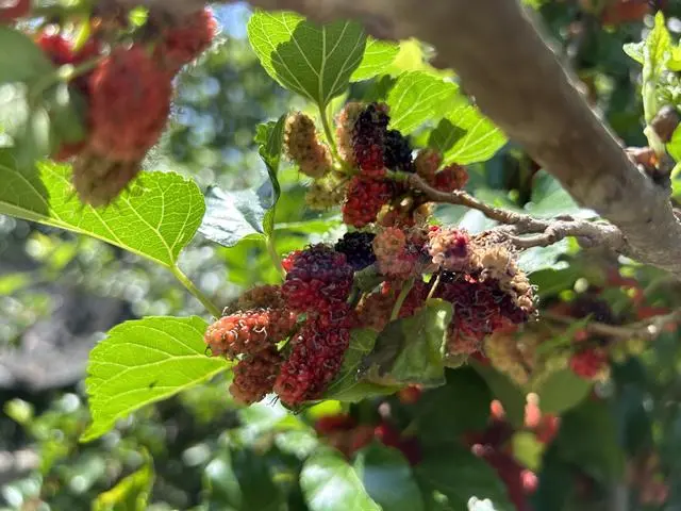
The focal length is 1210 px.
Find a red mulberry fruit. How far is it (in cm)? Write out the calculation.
Position in the image: (128, 104)
Edge pixels: (120, 161), (135, 46)
Apparent size = √((135 - 120)² + (161 - 46)²) = 116 px
Real size ≈ 2.3 cm
Distance = focal length × real size / apparent size = 1210 × 2.3 / 116 = 24.0 cm
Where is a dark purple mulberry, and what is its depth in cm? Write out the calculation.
Position in the image: (358, 249)
Edge pixels: (345, 234), (370, 264)
Apparent size = √((370 - 345)² + (264 - 234)²) = 39 px
Real size ≈ 1.1 cm
Distance = focal length × real size / apparent size = 1210 × 1.1 / 39 = 34.1 cm
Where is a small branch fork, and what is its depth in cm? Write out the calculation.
Position in the image: (531, 225)
Edge pixels: (410, 184), (627, 248)
Apparent size = √((627 - 410)² + (248 - 184)²) = 226 px
Real size ≈ 6.1 cm
Distance = focal length × real size / apparent size = 1210 × 6.1 / 226 = 32.7 cm
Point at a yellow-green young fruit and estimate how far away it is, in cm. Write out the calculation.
Position in the image: (305, 146)
Edge pixels: (291, 115), (321, 176)
Apparent size = √((321 - 291)² + (176 - 115)²) = 68 px
Real size ≈ 2.0 cm
Distance = focal length × real size / apparent size = 1210 × 2.0 / 68 = 35.6 cm
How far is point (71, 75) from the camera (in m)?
0.243
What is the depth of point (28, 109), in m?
0.241
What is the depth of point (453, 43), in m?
0.213
